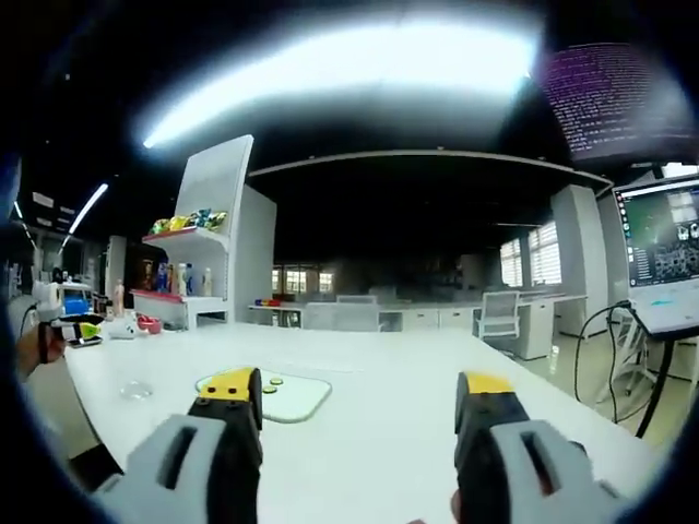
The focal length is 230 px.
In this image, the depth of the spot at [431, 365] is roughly 0.60 m.
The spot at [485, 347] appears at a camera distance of 0.71 m.
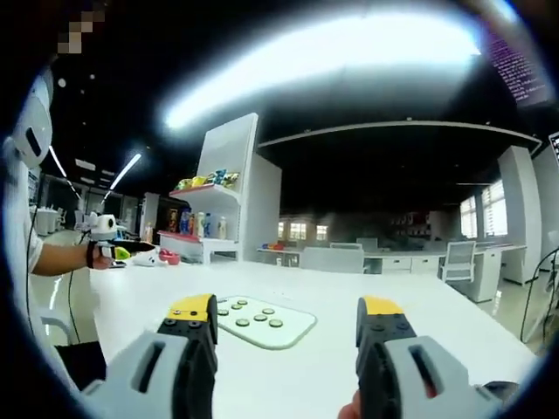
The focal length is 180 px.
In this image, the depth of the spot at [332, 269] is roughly 1.16 m.
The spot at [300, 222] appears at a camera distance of 4.61 m.
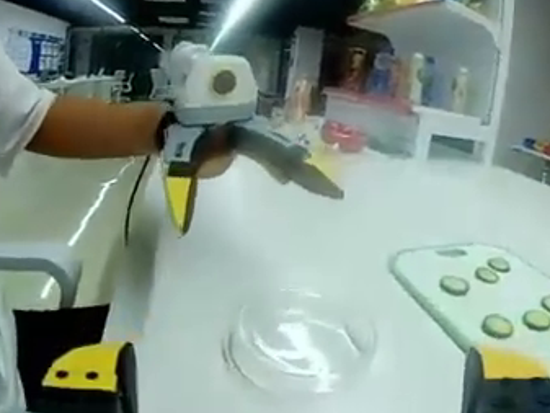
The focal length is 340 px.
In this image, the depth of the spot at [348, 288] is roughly 0.32 m.
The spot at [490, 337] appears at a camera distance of 0.24 m.
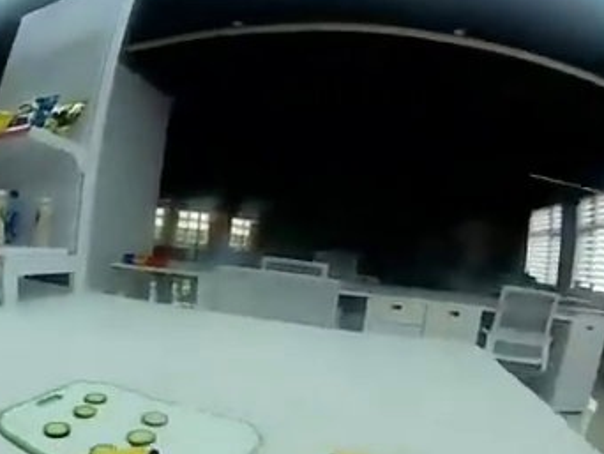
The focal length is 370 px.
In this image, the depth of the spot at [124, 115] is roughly 3.06 m.
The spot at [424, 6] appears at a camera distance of 2.31 m.
